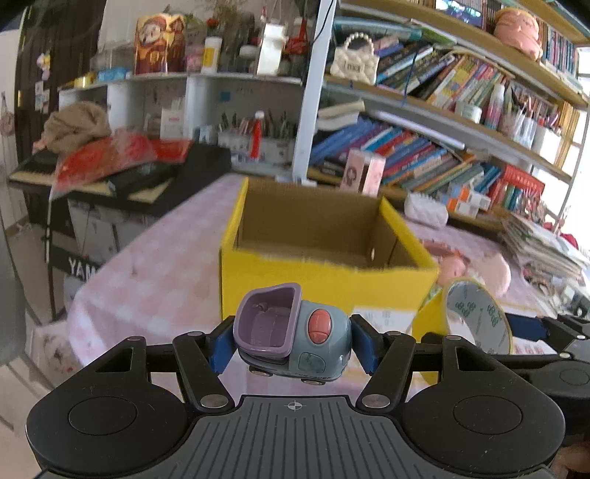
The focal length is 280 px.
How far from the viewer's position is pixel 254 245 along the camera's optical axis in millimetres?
471

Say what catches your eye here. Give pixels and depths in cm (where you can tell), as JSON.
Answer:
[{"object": "small grey-blue toy truck", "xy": [295, 332], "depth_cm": 11.4}, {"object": "open yellow cardboard box", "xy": [287, 277]}]

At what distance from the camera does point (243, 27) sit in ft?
2.123

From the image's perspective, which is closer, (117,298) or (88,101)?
(117,298)

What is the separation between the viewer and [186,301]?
333 mm

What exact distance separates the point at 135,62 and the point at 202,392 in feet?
3.392

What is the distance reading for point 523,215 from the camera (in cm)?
69.1

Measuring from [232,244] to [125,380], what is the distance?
22.3 cm

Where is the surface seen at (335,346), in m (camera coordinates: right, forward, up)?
(0.017, 0.113, -0.039)

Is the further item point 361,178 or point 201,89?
point 201,89

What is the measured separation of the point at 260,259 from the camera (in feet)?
0.827

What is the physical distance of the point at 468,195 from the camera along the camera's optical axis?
0.710 m

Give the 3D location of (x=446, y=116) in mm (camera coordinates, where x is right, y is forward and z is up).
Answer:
(426, 628, 393)

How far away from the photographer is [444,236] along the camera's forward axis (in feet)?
2.163

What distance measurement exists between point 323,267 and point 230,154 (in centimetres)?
66.0

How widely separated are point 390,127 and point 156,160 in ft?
2.153

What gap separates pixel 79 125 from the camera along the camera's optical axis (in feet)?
2.290

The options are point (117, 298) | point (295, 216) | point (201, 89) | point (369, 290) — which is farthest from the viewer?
point (201, 89)
